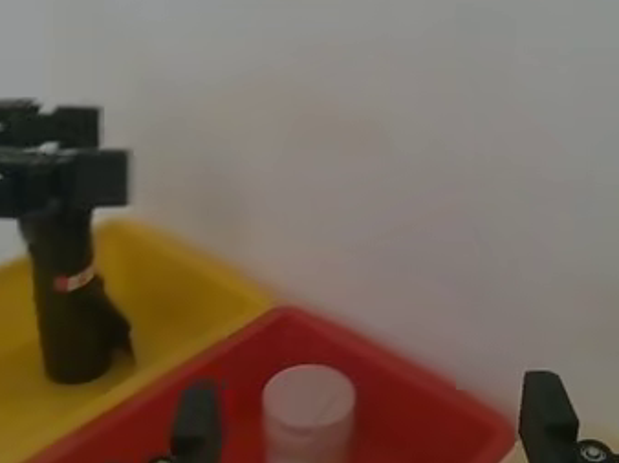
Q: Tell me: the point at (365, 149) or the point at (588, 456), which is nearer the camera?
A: Of the point at (365, 149) and the point at (588, 456), nearest the camera position is the point at (588, 456).
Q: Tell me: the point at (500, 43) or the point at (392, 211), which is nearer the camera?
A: Of the point at (500, 43) and the point at (392, 211), nearest the camera position is the point at (500, 43).
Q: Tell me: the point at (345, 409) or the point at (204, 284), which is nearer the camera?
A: Of the point at (345, 409) and the point at (204, 284), nearest the camera position is the point at (345, 409).
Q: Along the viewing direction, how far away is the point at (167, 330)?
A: From where the picture was taken, the point at (167, 330) is about 0.564 m away.
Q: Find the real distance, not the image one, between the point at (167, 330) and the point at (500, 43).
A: The 3D distance between the point at (167, 330) and the point at (500, 43) comes to 0.341 m.
